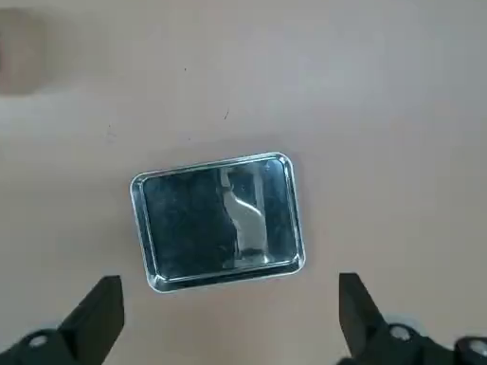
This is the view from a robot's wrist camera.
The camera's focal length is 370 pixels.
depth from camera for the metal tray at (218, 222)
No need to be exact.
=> 24 inches
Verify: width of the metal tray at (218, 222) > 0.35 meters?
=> nope
